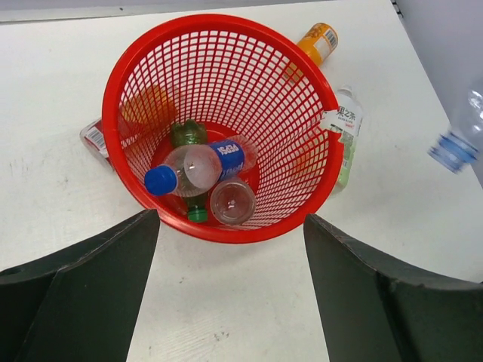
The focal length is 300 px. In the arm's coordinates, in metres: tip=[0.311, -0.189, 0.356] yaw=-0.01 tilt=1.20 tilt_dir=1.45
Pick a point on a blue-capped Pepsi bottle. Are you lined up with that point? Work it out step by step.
Blue-capped Pepsi bottle: pixel (193, 167)
Spot straight below the gripper: (178, 256)
Gap right in the image ≈ -0.001 m
Gap up in the image ≈ 0.094 m
Image right, in the arm's axes = (cos(yaw), sin(yaw)) = (cos(-0.01), sin(-0.01)) = (1.000, -0.010)
Image up, in the arm's axes = (-sin(yaw), cos(yaw)) = (0.010, 1.000)
Move = gap right × image right + gap up × image up = -0.001 × (1.000, -0.010) + 0.094 × (0.010, 1.000) = (0.000, 0.094) m
Goal = tip + move = (0.311, -0.189) + (0.000, 0.094) = (0.311, -0.095) m
Distance to move = √(0.000² + 0.094²) = 0.094 m
Lined up (within 0.02 m)? 0.094 ≥ 0.02, so no
